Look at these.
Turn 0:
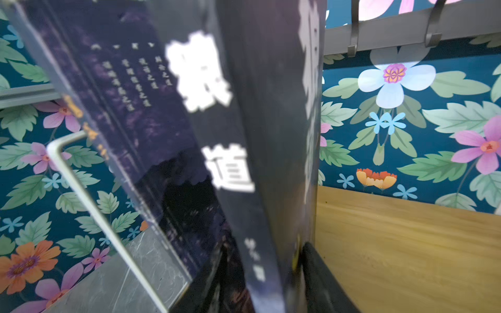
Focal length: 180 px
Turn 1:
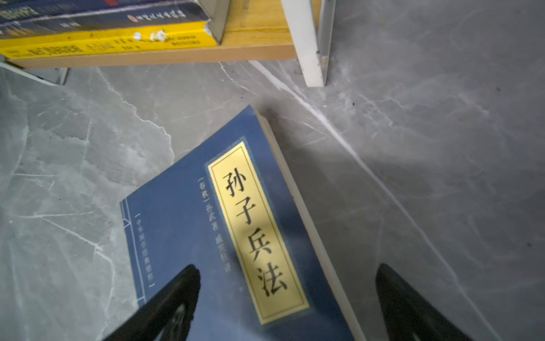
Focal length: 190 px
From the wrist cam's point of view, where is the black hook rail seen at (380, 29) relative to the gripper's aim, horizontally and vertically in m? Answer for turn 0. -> Right by 0.144 m, then up by 0.114 m
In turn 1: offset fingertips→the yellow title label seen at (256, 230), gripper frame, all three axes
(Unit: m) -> Left by 0.015 m, then up by 0.006 m, then forward by 0.021 m
